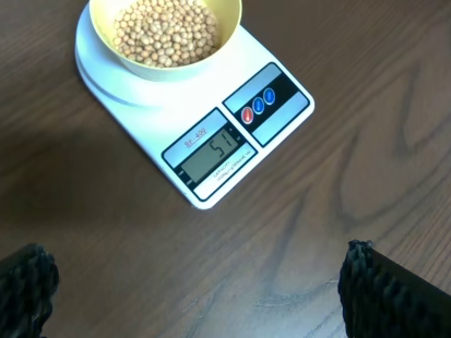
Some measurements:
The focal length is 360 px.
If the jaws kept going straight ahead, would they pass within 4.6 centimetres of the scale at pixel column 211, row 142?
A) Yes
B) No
B
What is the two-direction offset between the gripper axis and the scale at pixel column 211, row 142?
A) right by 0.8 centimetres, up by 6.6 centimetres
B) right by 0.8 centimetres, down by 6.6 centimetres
B
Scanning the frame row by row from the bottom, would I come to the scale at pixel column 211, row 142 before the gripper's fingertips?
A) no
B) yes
A
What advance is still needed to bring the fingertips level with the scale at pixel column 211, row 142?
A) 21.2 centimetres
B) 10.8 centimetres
A
